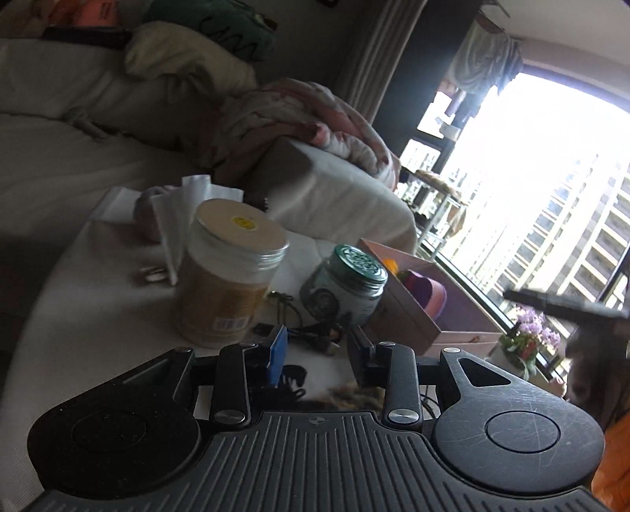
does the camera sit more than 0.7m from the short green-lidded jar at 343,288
no
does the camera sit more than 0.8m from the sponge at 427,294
no
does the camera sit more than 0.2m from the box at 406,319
yes
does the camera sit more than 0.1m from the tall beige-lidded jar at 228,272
yes
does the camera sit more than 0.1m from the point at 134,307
yes
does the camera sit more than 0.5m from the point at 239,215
no
